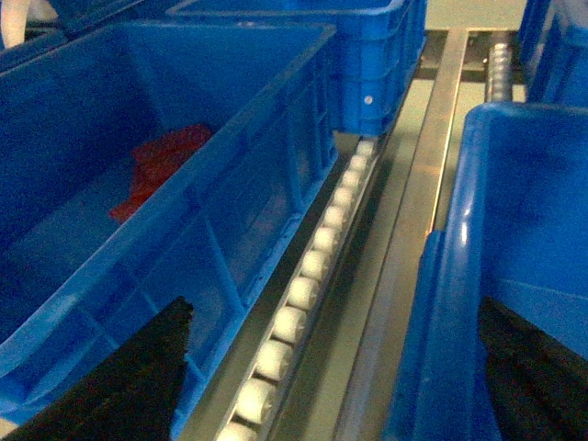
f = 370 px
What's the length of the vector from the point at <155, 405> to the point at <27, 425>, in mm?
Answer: 23 mm.
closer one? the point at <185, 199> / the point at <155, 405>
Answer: The point at <155, 405>.
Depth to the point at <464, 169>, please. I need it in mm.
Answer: 221 mm.
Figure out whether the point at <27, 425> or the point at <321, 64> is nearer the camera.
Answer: The point at <27, 425>.
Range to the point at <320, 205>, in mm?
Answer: 457 mm.
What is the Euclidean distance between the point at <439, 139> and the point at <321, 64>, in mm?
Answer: 219 mm.
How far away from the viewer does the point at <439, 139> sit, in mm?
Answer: 514 mm.
